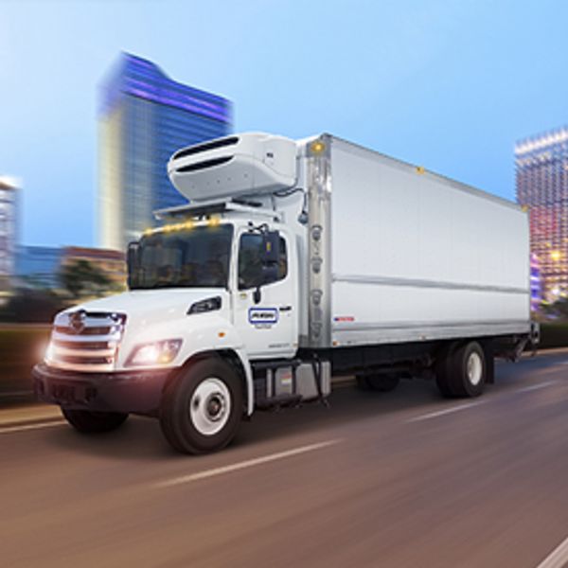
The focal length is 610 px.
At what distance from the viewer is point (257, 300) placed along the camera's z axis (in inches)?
275

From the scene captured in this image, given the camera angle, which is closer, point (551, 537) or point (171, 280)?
point (551, 537)

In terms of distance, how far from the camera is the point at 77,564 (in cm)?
358

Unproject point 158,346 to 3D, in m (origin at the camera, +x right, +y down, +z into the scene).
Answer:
(-1.23, 0.61, 5.96)

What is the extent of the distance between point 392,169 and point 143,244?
3761 millimetres

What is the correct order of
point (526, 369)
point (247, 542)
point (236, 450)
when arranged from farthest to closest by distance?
point (526, 369) > point (236, 450) > point (247, 542)

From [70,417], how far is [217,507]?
3.25 metres

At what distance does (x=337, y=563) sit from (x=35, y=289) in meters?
21.7

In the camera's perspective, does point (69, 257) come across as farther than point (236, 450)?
Yes

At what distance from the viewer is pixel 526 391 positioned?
1148 cm

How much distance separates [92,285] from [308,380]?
1003 inches

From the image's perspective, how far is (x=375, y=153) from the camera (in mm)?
8609

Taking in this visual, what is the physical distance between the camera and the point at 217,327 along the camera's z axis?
21.1 feet

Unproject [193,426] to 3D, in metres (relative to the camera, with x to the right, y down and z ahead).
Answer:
(-0.91, 1.43, 6.12)

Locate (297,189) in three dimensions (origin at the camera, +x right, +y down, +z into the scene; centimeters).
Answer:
(17, -120, 774)

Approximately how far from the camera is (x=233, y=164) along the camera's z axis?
773 centimetres

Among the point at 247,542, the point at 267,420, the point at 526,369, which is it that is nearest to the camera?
the point at 247,542

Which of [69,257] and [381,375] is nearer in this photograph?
[381,375]

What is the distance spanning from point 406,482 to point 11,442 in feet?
14.4

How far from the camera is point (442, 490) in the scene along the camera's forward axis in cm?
507

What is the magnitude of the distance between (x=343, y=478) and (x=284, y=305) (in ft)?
8.31

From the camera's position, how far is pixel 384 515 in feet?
14.6

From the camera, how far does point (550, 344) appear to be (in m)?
26.7
